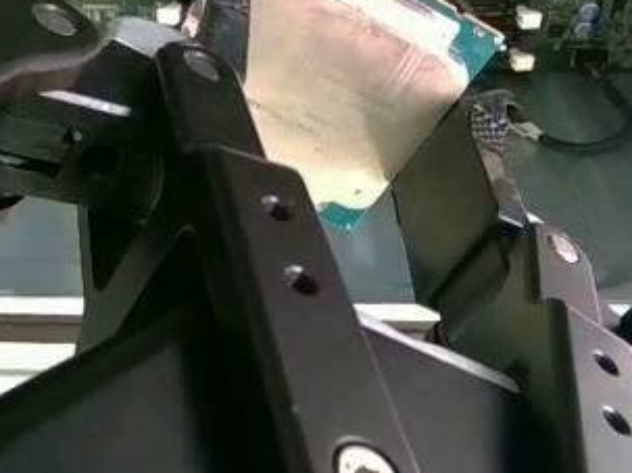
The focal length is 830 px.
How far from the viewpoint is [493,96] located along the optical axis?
35.1cm

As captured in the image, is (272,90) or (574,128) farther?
(574,128)

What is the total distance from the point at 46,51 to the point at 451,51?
0.235ft

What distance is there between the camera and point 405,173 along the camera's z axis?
0.490ft

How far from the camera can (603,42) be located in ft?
1.167

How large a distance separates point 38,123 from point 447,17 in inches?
2.91

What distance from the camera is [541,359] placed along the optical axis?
9.4 cm

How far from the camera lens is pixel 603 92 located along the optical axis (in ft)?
1.155

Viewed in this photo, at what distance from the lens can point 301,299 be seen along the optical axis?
7.7cm

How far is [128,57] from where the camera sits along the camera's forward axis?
111 millimetres

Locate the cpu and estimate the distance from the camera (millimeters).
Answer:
(368, 53), 138 millimeters

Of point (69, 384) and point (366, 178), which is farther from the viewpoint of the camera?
point (366, 178)

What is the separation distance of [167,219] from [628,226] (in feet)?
0.767

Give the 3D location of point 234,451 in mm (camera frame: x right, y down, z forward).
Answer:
(-7, 17, 69)

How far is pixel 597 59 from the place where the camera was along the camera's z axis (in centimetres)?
35.9

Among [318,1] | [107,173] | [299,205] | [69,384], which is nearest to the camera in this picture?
[69,384]

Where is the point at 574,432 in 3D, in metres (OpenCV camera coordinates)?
(0.024, 0.018, 0.081)
